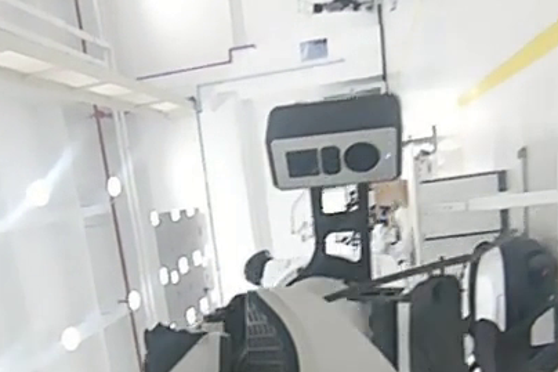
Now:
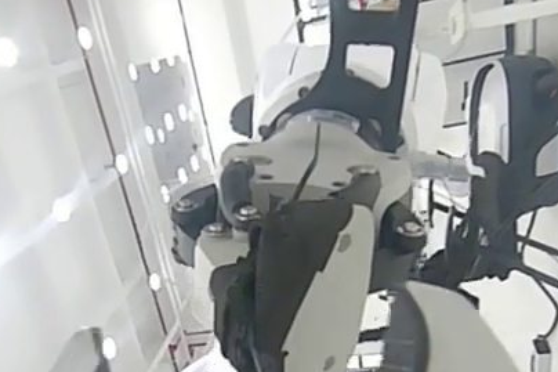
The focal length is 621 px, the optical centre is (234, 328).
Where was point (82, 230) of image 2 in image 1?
[87, 359]
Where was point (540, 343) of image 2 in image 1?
out of view
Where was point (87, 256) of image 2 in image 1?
out of view
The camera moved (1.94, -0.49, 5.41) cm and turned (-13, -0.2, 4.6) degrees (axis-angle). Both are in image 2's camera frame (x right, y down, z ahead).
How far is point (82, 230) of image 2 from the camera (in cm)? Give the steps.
Match in image 1: (87, 359)
Lens distortion: small
With the camera's turn undone = (87, 359) rotated by (13, 0.2, -4.6) degrees = (85, 229)
Disparity in x = 85 - 82 = 3 px, too small to triangulate
Estimated depth ≈ 633.7 cm
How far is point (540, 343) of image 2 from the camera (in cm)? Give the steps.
Match in image 1: out of view, so can't triangulate
Estimated depth ≈ 345.3 cm
